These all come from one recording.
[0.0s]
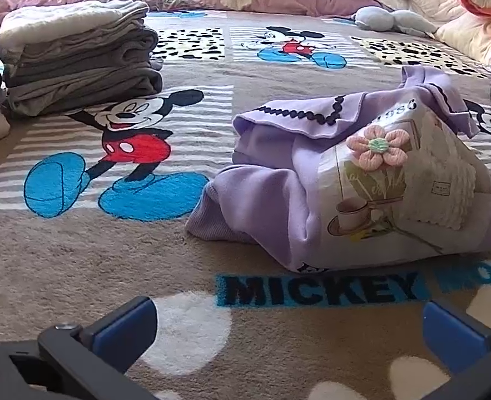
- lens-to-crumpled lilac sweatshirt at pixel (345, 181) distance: 10.5 in.
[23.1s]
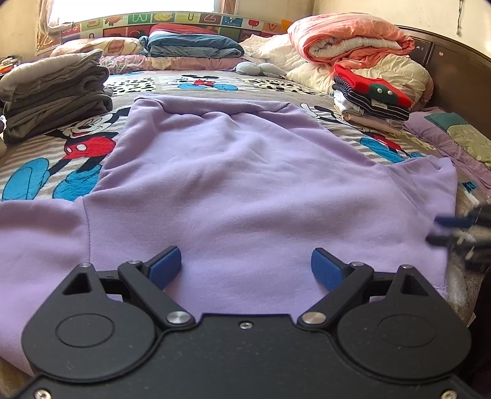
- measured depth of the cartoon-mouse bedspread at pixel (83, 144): 10.0 in.
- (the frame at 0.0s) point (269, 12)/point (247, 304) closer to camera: Point (247, 304).
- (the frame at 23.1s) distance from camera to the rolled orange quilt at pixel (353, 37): 28.8 in.
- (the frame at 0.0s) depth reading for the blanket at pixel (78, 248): 13.0 in.
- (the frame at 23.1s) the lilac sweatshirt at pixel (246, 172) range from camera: 8.8 in.
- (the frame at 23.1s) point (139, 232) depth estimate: 5.6 in.
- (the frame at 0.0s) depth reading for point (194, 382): 9.5 in.
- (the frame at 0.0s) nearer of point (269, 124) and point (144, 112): Point (269, 124).
